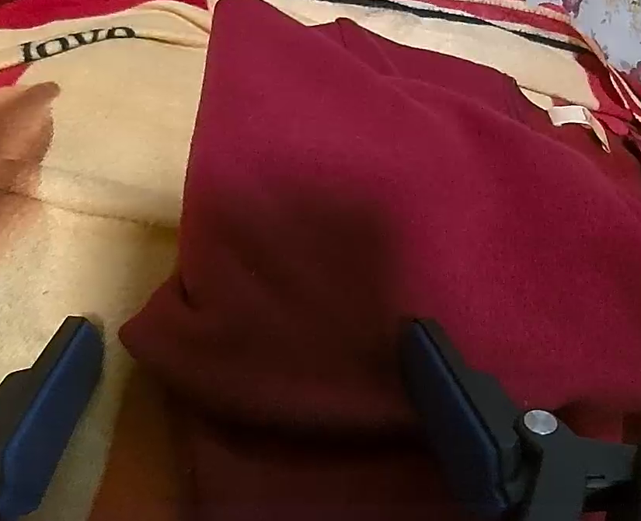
> camera to point 593,152 distance pls
Use a full sentence.
From the lens, point 593,152 is about 249mm away.
> Distance of point 375,295 from camera < 80mm?
No.
> With point 315,319 as zero, what's the depth of point 121,33? Use a full sentence.
The additional distance from the camera to point 121,33, beyond point 315,319, is 64mm.
> Say the depth of point 321,151. Use a full sentence.
Point 321,151 appears at a camera distance of 139mm.
> Please report the distance between the lens and point 600,4. Use a full sentence.
The camera is separated from point 600,4 by 277mm.
> Could you estimate how far point 1,135 is from the camera? Use a full sentence.
The estimated depth of point 1,135 from the camera is 129mm.
> Work out how far point 1,135 is from point 315,319. Use a full sentence.
A straight line from point 1,135 to point 315,319 would be 118mm long.
